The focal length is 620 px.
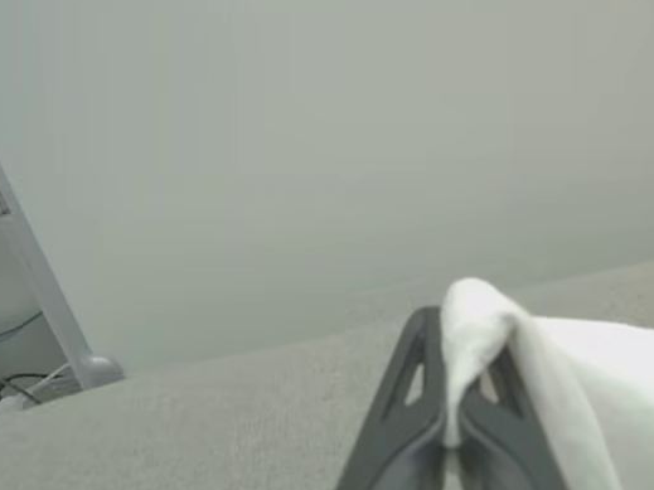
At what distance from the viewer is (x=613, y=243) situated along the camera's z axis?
673 mm

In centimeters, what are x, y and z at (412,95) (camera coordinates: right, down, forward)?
(8.4, -14.7, 60.2)

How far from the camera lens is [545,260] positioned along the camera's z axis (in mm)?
681

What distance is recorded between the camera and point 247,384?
1.344 ft

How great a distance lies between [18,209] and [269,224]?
0.795 feet

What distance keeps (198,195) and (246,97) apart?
0.369ft

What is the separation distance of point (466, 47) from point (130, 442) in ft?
1.457

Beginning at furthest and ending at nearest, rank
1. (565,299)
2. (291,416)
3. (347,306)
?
(347,306), (565,299), (291,416)

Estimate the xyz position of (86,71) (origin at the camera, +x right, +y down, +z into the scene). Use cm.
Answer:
(-21.3, -15.5, 59.5)

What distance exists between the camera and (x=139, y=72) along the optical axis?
0.596 m

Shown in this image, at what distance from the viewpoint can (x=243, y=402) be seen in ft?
1.281

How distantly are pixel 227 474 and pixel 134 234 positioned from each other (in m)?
0.387

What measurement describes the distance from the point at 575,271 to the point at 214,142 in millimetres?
422

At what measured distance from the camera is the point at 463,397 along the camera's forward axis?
0.260ft

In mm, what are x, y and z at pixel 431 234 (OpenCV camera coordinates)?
(115, -12, 668)

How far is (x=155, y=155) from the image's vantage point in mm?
630

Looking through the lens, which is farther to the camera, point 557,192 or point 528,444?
point 557,192

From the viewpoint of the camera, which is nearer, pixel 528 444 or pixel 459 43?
pixel 528 444

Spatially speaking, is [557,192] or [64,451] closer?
[64,451]

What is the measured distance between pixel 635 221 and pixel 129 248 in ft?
1.823

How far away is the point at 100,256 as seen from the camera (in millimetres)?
678

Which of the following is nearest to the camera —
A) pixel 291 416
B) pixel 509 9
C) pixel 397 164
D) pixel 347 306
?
pixel 291 416

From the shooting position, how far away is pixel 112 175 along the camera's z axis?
0.640 metres
